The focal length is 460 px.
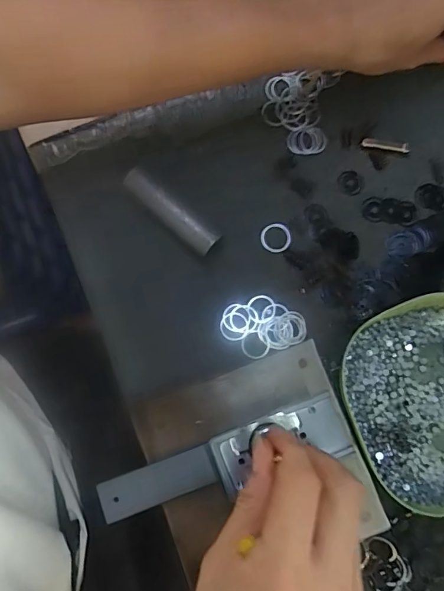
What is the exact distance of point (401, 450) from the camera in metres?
0.357

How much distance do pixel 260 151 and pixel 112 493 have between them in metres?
0.301

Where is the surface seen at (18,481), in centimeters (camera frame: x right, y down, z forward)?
(-16.1, 14.7, 36.5)

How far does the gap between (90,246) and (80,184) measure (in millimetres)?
56

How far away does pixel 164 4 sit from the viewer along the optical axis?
0.990 feet

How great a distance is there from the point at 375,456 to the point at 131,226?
0.265 metres

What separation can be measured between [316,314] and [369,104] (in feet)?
0.647

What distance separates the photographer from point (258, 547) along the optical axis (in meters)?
0.217

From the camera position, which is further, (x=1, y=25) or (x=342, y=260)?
(x=342, y=260)

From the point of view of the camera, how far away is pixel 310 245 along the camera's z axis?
392mm

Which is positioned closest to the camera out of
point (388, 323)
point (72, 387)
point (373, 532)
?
point (373, 532)

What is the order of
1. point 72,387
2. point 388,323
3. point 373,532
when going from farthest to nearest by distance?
point 72,387 > point 388,323 > point 373,532

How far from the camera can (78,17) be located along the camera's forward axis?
28.3 cm

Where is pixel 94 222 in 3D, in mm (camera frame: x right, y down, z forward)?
(-106, -61, 387)

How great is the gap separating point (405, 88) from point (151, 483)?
398 mm

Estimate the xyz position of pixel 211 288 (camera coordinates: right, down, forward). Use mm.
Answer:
(-9, -6, 387)

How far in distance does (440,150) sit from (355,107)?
8.5 centimetres

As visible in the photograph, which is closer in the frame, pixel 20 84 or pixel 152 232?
pixel 20 84

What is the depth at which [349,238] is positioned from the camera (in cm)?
39.2

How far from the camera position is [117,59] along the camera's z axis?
12.08 inches

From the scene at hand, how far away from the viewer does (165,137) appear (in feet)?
1.354

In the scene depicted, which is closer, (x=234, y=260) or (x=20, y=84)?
(x=20, y=84)

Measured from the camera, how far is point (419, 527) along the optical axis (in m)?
0.354
